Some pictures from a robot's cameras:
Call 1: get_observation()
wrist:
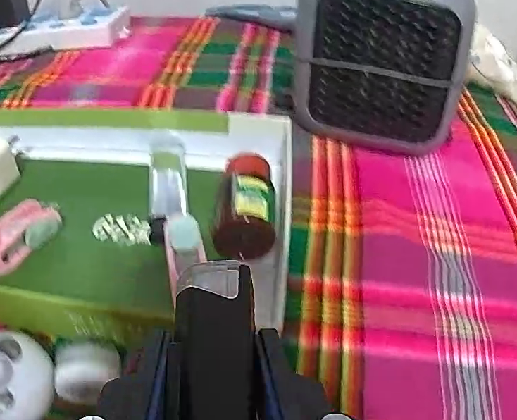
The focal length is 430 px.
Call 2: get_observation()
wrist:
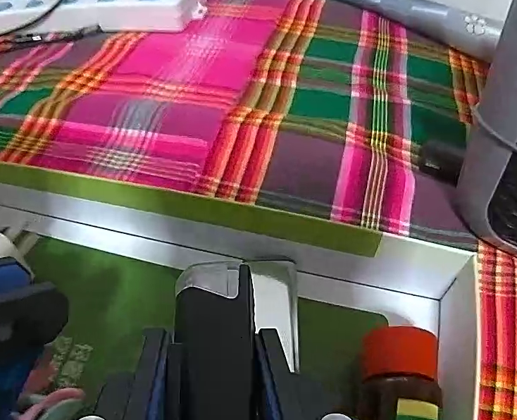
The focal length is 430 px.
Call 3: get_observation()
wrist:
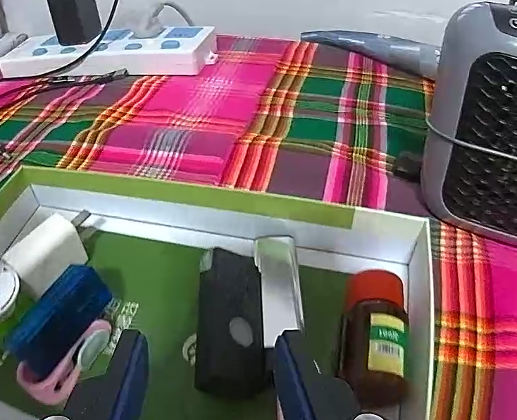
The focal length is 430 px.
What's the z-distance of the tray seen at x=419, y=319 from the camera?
0.176 m

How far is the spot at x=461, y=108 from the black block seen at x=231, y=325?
0.152 m

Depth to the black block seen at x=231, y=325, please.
0.173 m

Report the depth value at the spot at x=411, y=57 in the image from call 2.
0.307 m

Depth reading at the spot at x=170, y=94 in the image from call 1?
0.337 m

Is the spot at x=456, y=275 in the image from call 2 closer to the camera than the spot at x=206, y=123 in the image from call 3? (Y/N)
Y

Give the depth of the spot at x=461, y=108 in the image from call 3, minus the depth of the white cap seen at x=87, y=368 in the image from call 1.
0.050 m

